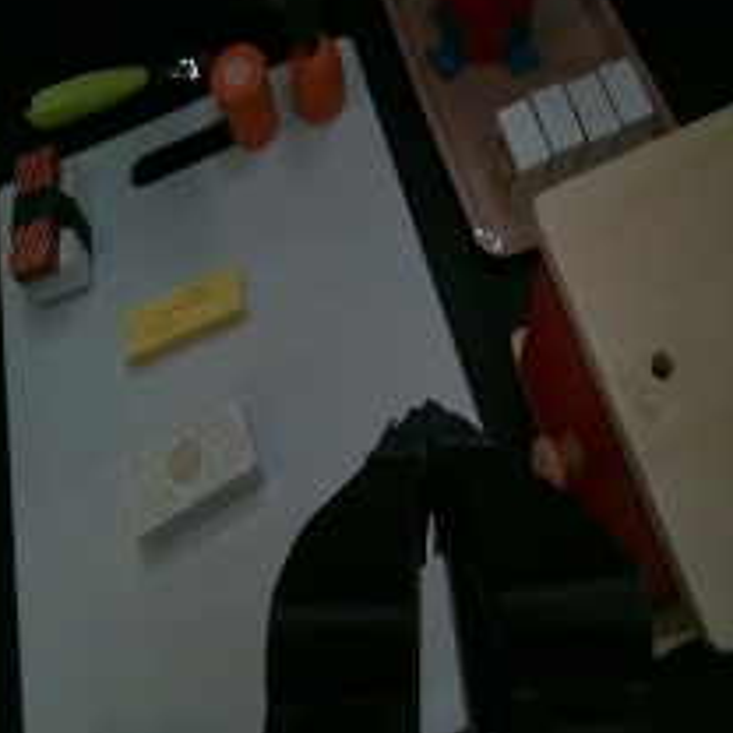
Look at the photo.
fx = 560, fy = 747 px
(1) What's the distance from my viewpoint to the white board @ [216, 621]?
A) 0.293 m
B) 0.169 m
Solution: A)
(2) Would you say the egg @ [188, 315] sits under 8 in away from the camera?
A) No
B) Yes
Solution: A)
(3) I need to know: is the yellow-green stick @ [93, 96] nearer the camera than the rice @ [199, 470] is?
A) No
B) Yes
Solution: A)
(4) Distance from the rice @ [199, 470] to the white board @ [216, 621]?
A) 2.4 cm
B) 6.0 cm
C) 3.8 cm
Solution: B)
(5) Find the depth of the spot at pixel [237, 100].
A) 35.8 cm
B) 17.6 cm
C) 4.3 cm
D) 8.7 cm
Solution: A)
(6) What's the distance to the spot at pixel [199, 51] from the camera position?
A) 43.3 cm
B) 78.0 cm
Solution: A)
